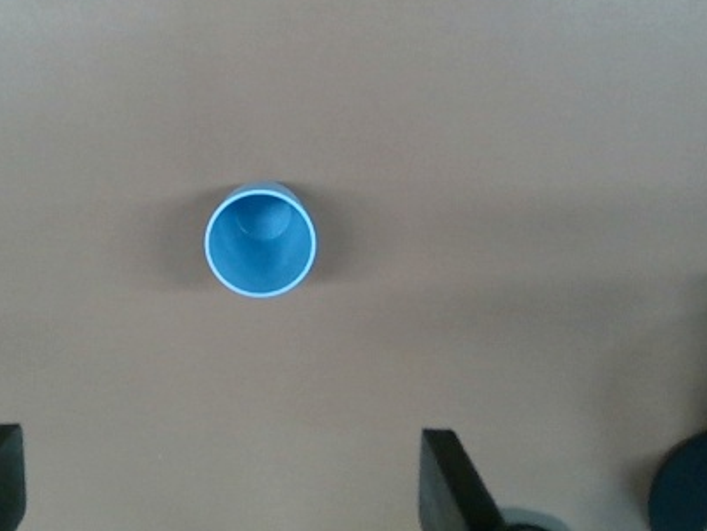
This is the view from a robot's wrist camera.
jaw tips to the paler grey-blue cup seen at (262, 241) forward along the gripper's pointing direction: 41 cm
